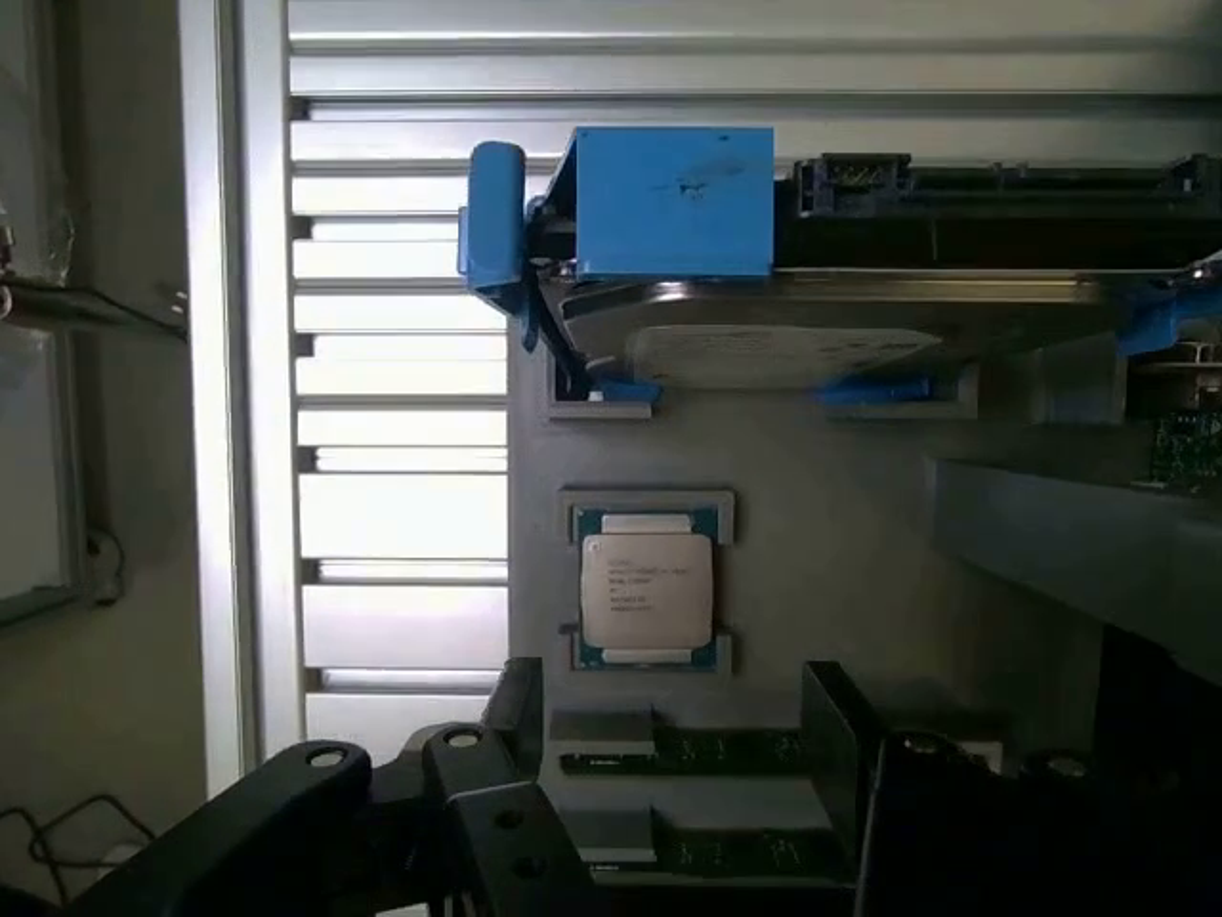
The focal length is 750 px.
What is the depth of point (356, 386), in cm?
26.2
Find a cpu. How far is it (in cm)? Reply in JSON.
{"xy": [648, 593], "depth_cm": 24.3}
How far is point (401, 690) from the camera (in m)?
0.269
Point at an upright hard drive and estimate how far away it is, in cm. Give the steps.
Pixel: (764, 342)
Opposite edges: (564, 329), (1104, 329)
Size in pixels = 1104 − 564 = 540 px
Actual size ≈ 9.6 cm
Distance from the camera = focal length × actual size ÷ size in pixels = 750 × 9.6 ÷ 540 = 13.3 cm
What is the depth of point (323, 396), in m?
0.263
